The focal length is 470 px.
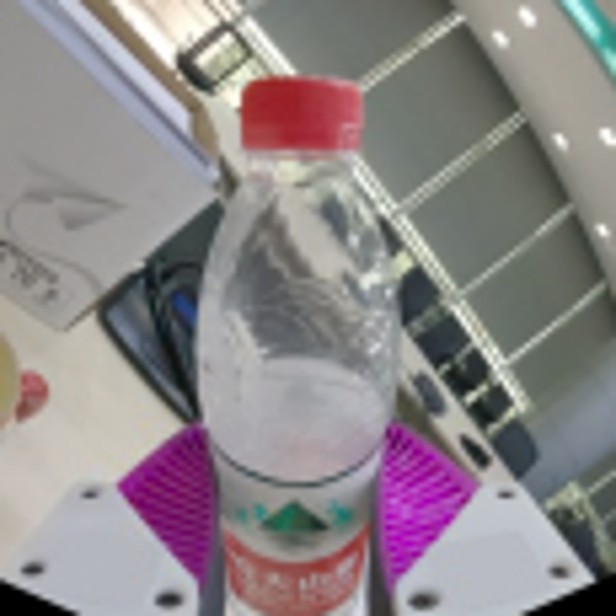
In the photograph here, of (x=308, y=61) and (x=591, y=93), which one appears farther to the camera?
(x=308, y=61)

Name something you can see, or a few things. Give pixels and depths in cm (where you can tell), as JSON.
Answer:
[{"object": "red screw cap", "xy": [297, 115], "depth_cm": 8.9}, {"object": "water bottle", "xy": [291, 340]}, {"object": "red label", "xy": [297, 586]}]

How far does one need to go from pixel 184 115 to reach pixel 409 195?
195.35 inches

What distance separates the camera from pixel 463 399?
19.433ft

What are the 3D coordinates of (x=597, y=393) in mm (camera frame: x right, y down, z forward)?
(2844, 956, 3945)

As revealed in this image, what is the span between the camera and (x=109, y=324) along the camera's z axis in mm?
473

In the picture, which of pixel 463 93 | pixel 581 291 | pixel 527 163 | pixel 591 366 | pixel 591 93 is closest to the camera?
pixel 591 93

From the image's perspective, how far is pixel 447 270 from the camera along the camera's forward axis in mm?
5434

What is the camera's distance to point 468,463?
1.823 m

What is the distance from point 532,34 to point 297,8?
2433mm

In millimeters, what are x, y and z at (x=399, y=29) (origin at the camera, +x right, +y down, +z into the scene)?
(980, -2884, 4222)

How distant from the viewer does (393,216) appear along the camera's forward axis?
5155 millimetres

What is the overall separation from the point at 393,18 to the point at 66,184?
495.6 cm

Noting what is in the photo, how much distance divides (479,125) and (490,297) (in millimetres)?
2124

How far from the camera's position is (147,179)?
0.319 m

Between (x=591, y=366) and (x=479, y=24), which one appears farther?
(x=591, y=366)

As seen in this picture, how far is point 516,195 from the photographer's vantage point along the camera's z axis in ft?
16.492

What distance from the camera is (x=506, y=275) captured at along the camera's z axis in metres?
5.466
